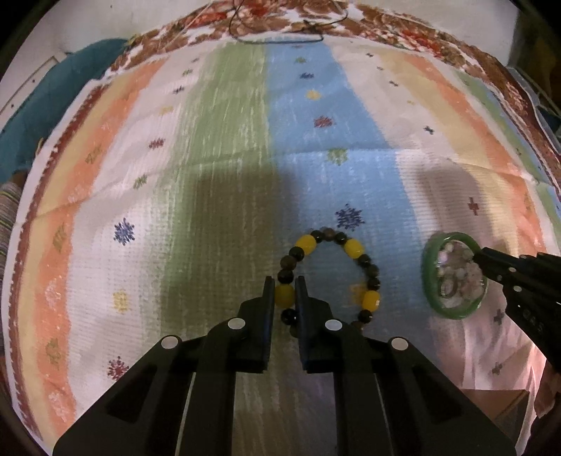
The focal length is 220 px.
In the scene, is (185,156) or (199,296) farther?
(185,156)

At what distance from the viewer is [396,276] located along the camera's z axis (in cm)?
14.2

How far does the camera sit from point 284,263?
136 mm

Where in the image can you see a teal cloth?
[39, 105]

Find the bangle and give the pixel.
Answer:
(430, 270)

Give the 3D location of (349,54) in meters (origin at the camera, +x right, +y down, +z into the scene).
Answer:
(0.123, -0.334, 0.292)

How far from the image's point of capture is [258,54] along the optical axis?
0.285m

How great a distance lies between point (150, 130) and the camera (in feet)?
0.687

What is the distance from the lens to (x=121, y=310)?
12.6 cm

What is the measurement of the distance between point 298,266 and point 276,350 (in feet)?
0.192

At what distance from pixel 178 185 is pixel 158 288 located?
9.0cm

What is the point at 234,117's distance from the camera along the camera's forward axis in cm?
21.0

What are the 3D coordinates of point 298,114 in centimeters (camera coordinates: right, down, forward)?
(1.5, -12.7, 21.0)

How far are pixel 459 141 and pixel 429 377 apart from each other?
297 mm

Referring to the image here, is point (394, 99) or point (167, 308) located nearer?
point (167, 308)

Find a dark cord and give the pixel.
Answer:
[280,42]

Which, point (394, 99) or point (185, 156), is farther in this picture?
point (394, 99)

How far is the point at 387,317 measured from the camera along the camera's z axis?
130 millimetres

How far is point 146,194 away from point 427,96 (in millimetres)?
416

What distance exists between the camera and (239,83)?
240mm
